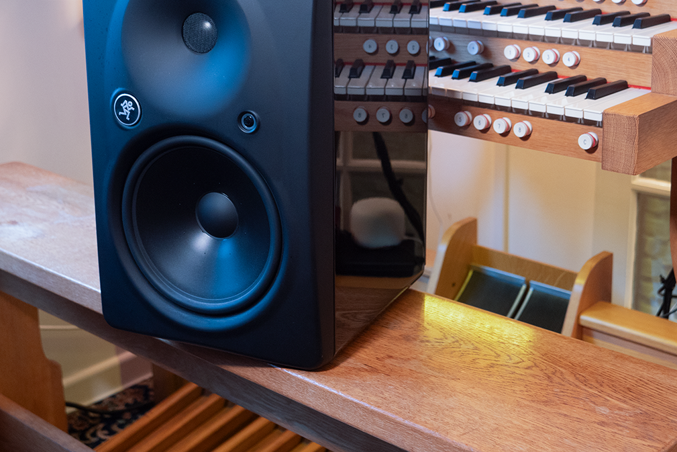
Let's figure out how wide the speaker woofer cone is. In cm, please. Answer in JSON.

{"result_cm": 18}

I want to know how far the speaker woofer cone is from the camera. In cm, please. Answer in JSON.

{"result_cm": 124}

